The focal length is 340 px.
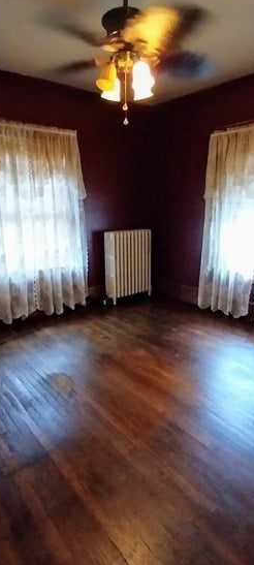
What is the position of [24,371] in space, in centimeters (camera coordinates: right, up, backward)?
(-79, -69, -270)

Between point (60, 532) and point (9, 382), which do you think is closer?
point (60, 532)

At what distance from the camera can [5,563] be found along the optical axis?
1280mm

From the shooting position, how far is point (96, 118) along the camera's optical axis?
3.96 meters

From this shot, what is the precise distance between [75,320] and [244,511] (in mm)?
2621

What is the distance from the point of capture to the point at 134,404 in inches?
87.3

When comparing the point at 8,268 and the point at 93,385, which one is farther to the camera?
the point at 8,268

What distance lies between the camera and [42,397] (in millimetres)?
2347

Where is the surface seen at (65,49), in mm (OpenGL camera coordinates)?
(-473, 1816, -2706)

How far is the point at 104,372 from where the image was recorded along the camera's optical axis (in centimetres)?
263

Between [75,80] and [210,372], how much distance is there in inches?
120

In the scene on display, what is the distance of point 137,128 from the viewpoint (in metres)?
4.36

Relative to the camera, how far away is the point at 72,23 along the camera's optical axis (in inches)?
91.4

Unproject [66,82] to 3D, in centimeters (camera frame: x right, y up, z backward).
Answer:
(-61, 203, -353)

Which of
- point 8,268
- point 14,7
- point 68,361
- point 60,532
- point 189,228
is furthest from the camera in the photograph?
point 189,228

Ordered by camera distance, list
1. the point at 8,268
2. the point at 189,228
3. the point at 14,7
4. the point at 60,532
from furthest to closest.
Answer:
the point at 189,228 → the point at 8,268 → the point at 14,7 → the point at 60,532

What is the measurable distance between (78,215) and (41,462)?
8.74ft

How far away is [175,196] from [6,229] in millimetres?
2078

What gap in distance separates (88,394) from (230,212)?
2.33 metres

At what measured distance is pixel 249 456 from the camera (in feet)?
5.72

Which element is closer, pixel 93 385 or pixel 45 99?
pixel 93 385

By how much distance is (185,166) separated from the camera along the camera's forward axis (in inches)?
162

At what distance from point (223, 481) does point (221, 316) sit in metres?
2.36
